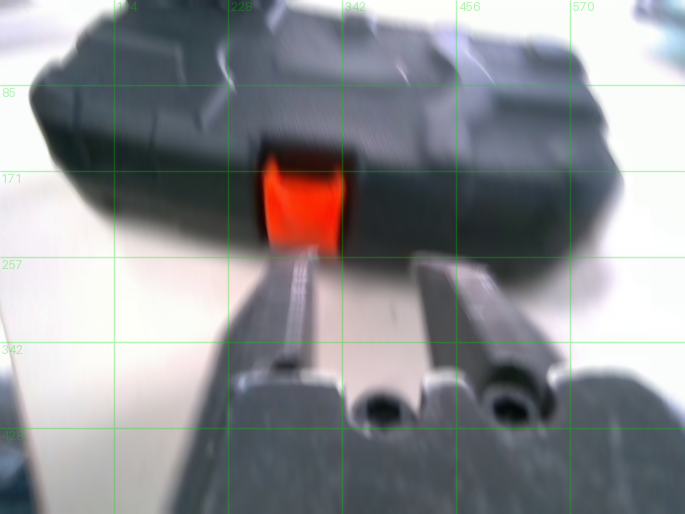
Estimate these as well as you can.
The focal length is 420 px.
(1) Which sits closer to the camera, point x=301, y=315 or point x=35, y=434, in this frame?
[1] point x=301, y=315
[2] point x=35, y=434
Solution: [1]
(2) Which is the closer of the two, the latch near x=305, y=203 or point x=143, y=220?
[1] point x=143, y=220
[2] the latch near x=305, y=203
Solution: [2]
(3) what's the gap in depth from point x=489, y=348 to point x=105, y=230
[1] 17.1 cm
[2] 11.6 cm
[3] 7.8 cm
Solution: [2]
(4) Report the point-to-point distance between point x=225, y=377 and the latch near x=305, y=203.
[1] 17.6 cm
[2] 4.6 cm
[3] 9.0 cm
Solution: [3]
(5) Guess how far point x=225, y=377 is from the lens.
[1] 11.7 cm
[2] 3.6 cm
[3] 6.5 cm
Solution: [3]
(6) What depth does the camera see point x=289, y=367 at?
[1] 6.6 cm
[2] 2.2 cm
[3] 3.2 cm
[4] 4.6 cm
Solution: [1]
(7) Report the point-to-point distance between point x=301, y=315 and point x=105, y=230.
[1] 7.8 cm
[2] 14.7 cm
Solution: [2]
